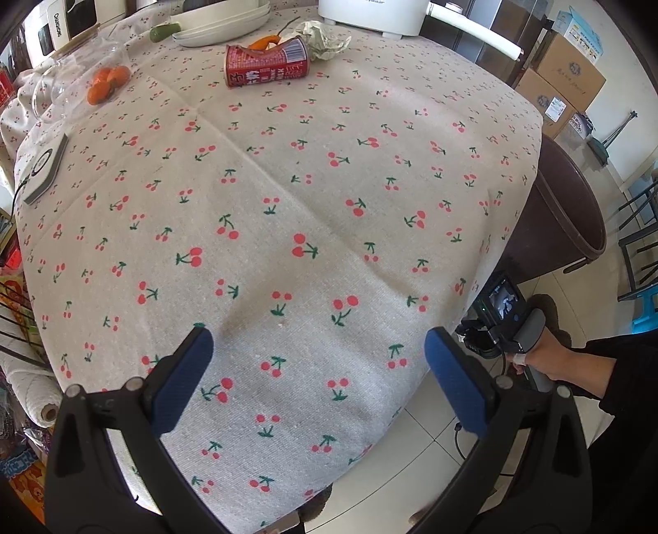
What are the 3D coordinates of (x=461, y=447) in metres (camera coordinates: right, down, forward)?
(0.299, 0.396, 0.351)

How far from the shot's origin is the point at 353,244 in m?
0.144

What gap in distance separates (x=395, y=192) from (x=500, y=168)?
0.395 ft

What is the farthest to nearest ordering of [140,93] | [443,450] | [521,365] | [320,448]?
[443,450] → [521,365] → [140,93] → [320,448]

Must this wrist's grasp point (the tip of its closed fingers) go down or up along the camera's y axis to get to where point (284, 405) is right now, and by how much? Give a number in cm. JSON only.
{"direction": "down", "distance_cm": 3.7}

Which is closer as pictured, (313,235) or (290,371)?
(290,371)

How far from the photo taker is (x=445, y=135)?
0.197 m

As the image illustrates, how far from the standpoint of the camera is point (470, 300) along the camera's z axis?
194 millimetres

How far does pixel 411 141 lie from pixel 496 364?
0.519 metres

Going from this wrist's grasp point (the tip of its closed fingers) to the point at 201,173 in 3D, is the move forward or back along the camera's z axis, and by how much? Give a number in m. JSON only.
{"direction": "forward", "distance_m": 0.027}

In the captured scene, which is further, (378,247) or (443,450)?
(443,450)

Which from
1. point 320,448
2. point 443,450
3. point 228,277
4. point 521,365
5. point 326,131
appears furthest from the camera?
point 443,450

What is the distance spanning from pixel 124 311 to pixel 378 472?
485mm

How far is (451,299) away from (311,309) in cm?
8.0

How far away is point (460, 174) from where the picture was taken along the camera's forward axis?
0.180 m

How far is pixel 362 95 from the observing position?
21.6 cm

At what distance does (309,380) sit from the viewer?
0.374 feet

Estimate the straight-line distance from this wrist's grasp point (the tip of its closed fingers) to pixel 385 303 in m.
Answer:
0.038

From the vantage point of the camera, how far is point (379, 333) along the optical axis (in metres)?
0.124

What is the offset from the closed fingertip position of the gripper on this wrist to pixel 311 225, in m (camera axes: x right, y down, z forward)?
(-0.003, -0.054, 0.017)

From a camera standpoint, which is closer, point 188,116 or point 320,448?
point 320,448

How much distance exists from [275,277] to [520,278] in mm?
481

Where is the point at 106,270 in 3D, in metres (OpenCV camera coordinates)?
(-0.141, 0.008, 0.124)

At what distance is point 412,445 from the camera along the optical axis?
35.7 centimetres

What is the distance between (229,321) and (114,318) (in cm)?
7.8

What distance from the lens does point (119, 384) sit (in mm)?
98

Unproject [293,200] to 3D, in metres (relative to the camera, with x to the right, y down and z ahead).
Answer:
(-0.015, -0.036, 0.154)
